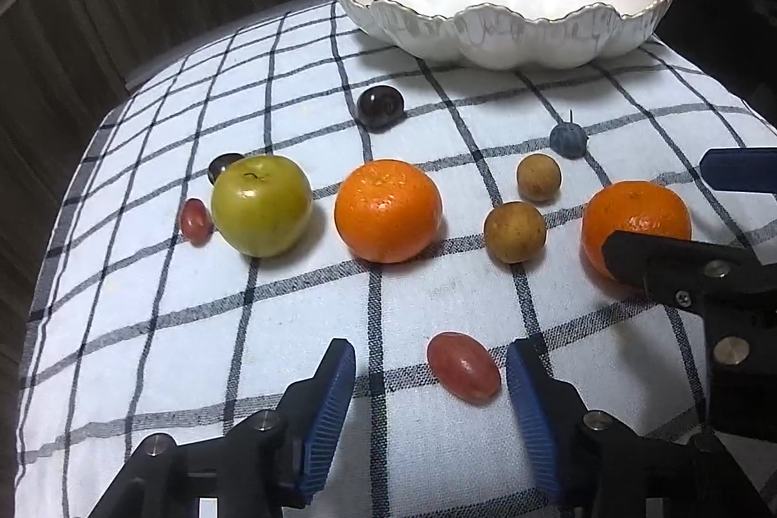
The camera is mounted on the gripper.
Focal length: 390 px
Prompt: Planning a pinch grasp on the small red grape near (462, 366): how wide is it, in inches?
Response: Approximately 0.8 inches.

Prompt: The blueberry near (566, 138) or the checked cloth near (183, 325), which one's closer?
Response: The checked cloth.

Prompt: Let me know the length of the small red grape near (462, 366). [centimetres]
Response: Approximately 3.0 centimetres.

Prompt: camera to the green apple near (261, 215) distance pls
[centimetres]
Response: Approximately 15.0 centimetres.

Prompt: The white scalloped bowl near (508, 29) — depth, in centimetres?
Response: Approximately 18.6 centimetres.

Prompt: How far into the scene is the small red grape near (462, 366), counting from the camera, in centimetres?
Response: Approximately 12.5 centimetres.

